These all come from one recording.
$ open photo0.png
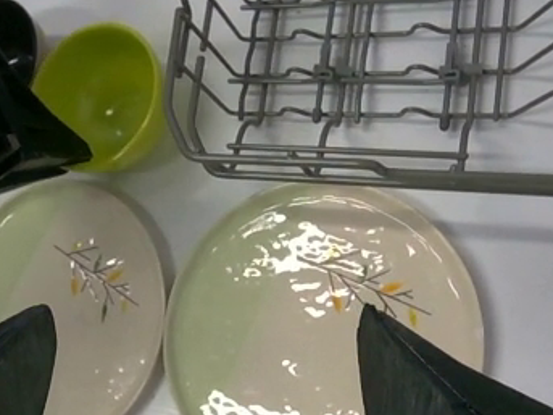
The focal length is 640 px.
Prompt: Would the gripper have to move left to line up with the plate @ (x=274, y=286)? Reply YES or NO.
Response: NO.

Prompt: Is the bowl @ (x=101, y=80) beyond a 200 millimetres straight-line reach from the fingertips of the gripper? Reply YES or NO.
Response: YES.

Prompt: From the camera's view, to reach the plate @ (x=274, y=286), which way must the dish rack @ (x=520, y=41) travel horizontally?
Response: Left.

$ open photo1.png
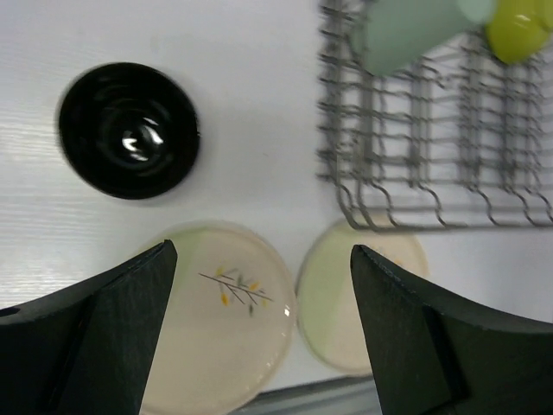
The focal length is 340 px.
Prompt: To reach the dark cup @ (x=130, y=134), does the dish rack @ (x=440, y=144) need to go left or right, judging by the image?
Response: Left.

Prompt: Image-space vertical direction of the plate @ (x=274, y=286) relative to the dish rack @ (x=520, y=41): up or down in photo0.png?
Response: Down.

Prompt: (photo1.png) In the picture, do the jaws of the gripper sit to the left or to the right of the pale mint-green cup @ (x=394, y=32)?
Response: Left.

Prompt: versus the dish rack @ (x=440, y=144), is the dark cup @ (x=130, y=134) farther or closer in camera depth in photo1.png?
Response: Closer.

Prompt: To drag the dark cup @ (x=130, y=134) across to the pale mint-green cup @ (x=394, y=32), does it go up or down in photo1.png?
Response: Up.

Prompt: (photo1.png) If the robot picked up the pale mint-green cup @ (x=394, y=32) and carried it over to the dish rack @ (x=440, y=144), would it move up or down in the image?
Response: Down.

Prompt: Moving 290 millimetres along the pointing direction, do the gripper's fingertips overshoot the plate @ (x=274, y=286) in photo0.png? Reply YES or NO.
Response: YES.

